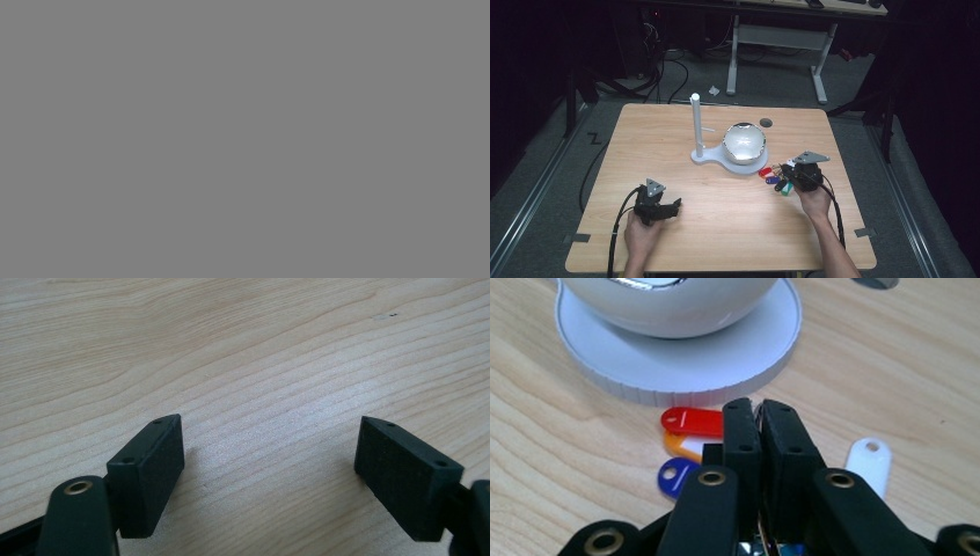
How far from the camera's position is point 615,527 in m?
0.061

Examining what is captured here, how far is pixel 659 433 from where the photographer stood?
0.186 metres

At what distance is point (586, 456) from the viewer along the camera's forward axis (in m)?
0.175

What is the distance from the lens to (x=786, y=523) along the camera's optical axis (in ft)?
0.269

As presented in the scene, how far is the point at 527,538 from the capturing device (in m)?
0.150

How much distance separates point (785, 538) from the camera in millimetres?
82

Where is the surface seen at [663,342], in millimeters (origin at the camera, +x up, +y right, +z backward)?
(47, -45, -207)

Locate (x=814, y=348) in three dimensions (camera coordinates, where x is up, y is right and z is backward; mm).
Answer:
(49, 56, -236)

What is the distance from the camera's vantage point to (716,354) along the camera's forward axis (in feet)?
0.670

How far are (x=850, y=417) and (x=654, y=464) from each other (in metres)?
0.121

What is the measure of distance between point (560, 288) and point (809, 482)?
22.7 centimetres

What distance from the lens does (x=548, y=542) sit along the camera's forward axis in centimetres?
15.0

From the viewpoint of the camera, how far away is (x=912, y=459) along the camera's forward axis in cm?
19.3

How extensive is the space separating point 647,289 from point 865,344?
0.167 metres

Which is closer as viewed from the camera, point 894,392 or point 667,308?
point 667,308

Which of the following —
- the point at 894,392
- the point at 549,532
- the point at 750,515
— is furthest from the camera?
the point at 894,392

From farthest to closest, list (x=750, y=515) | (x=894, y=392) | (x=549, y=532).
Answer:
(x=894, y=392)
(x=549, y=532)
(x=750, y=515)

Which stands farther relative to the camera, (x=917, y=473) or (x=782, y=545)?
(x=917, y=473)

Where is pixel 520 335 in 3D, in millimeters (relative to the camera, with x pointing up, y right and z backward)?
(55, -144, -217)

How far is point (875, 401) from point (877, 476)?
5.8 centimetres

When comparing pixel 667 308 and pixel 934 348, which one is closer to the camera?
pixel 667 308

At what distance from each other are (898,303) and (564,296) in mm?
258

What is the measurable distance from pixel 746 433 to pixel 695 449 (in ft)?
0.312
